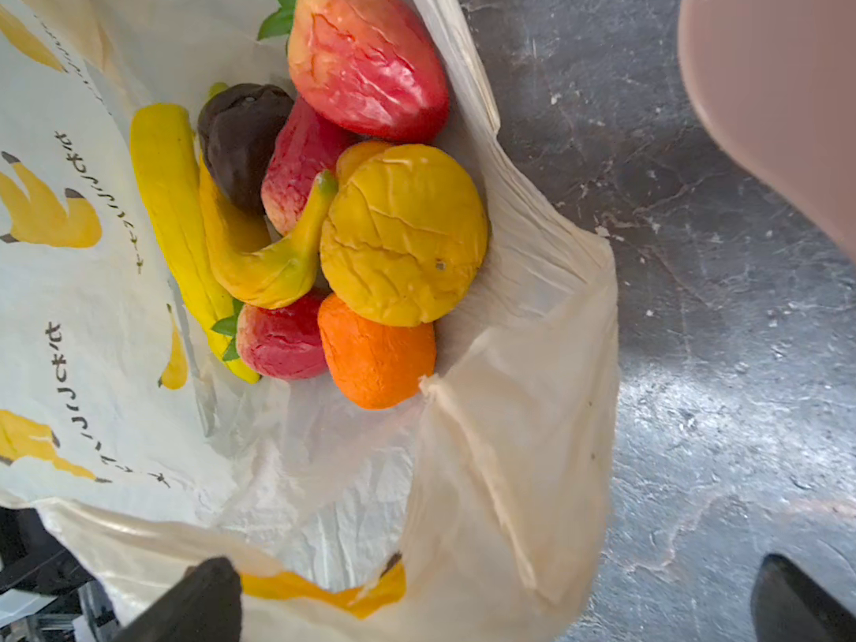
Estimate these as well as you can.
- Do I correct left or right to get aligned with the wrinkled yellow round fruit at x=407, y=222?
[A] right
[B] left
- [B] left
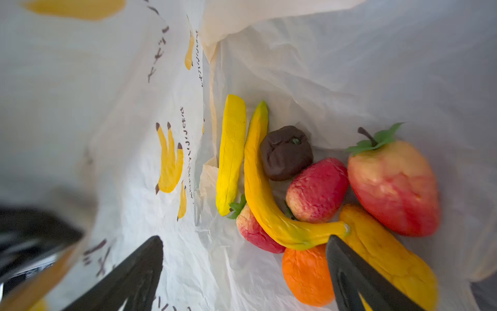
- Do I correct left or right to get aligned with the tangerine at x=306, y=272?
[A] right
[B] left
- [A] right
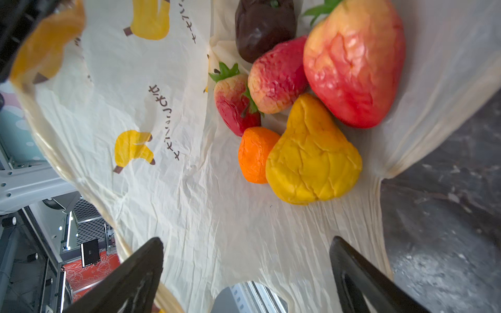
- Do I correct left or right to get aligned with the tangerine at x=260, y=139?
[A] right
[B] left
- [A] right
